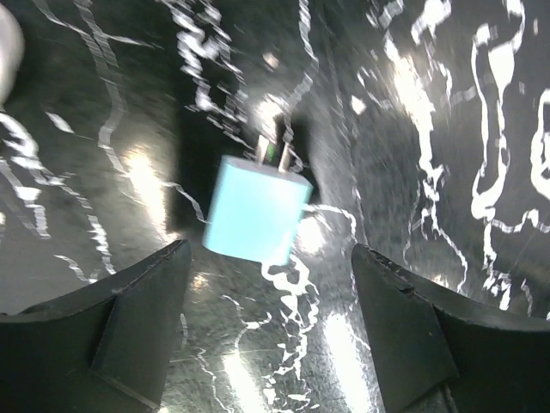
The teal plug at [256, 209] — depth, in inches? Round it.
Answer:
6 in.
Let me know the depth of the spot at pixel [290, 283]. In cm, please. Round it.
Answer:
Close to 20 cm.
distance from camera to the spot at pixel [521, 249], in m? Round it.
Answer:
The spot at pixel [521, 249] sits about 0.22 m away.
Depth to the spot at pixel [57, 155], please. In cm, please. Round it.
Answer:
Roughly 16 cm from the viewpoint.
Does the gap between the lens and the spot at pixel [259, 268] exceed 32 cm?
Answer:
no
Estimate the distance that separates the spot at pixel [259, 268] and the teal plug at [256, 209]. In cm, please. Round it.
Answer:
Just about 5 cm.
